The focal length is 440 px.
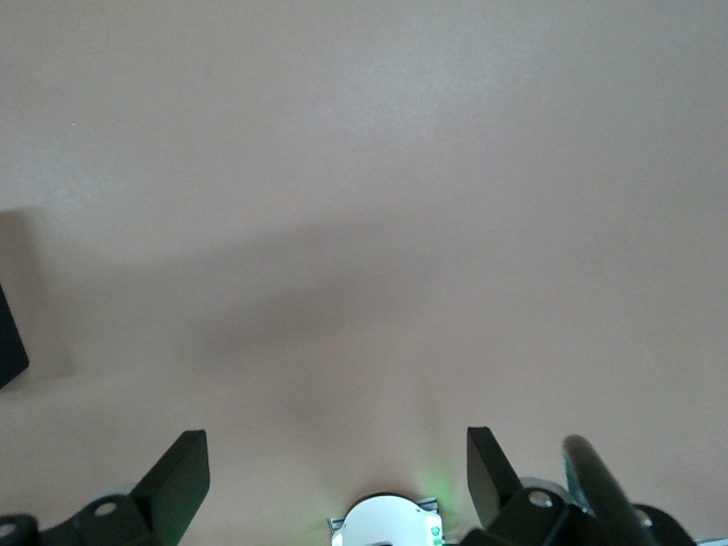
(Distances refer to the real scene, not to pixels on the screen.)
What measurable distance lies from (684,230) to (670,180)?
75 millimetres

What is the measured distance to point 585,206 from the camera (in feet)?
1.925

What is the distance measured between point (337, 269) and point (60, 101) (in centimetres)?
40.8

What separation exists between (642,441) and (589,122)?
0.506 meters

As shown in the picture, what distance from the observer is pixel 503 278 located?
61.6 centimetres

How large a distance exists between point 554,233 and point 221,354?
50.5 cm

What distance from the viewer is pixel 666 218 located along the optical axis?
0.592 meters

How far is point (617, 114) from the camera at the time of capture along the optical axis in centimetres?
55.4

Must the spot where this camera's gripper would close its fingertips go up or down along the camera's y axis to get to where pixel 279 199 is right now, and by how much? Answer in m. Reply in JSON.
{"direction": "up", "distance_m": 0.160}

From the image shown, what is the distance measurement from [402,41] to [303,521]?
0.750 m

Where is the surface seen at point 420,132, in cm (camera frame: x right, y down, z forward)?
(6.8, -18.1, 56.0)

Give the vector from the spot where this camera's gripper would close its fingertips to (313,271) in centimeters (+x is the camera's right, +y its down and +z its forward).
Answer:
(-6.4, -6.5, 45.0)

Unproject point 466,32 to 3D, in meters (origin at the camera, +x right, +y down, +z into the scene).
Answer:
(0.120, -0.292, 0.526)

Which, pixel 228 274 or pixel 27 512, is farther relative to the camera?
pixel 27 512

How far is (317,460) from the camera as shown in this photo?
70.5 centimetres

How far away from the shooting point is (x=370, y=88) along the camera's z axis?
1.788ft

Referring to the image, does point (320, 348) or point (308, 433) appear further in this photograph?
point (308, 433)

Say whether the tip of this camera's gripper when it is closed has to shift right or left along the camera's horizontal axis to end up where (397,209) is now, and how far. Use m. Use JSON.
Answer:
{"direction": "right", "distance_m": 0.052}

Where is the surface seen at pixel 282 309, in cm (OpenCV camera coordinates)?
(-12.0, 5.0, 63.0)

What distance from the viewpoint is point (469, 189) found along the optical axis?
22.88 inches

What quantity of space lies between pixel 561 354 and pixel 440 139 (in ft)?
1.185

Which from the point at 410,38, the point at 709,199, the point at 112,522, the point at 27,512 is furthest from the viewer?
the point at 27,512

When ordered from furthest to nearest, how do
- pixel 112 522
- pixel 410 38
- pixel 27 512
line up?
pixel 27 512
pixel 410 38
pixel 112 522

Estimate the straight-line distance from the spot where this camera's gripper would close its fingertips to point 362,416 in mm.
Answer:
542

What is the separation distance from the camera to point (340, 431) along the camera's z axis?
690mm

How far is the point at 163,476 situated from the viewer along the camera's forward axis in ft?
0.391

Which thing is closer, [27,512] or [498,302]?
[498,302]
